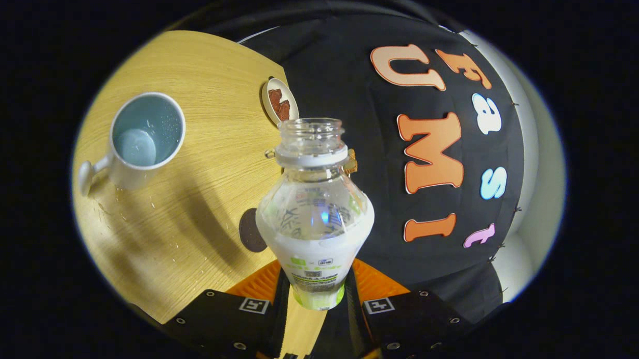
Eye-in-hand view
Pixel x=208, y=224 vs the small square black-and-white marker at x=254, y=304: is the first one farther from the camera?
Yes
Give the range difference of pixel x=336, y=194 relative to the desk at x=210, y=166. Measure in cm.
-18.3
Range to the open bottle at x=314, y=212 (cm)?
7.3
